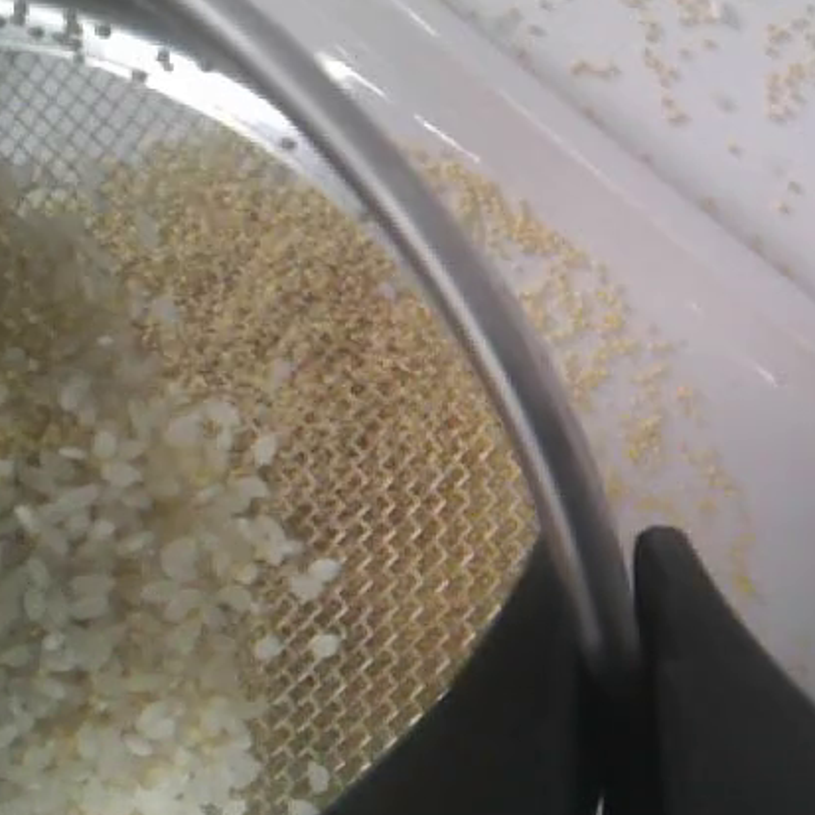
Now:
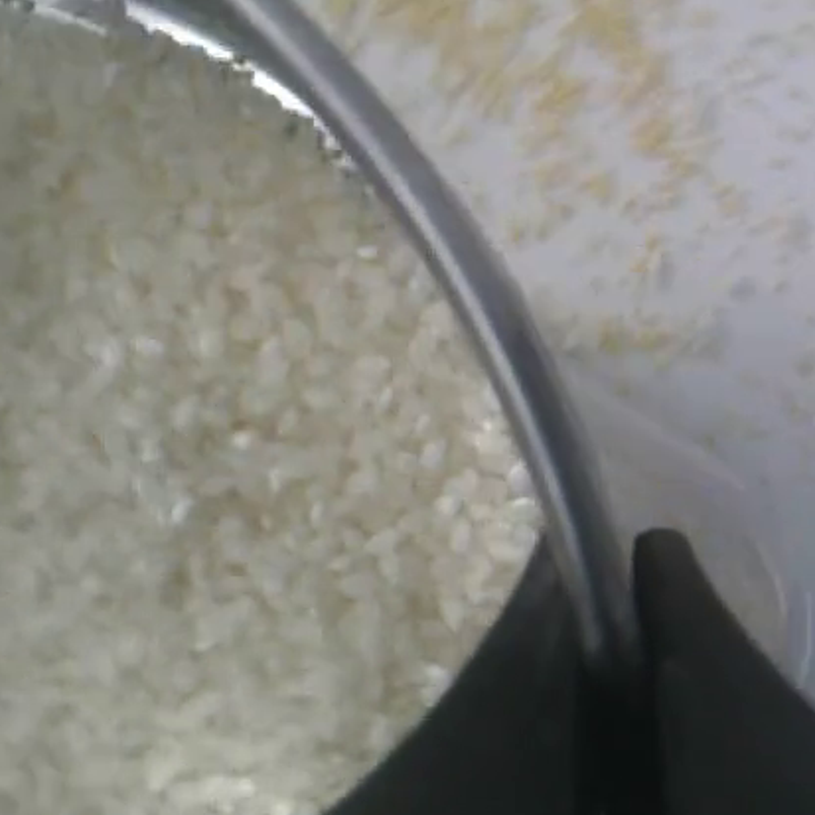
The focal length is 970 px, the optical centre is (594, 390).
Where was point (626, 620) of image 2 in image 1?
on the gripper
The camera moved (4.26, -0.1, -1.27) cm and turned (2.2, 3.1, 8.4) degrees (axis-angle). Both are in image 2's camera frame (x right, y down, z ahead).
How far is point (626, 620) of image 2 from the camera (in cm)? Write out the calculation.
Same point in image 1: it moves with the camera, so can't triangulate
Estimated depth ≈ 9.4 cm
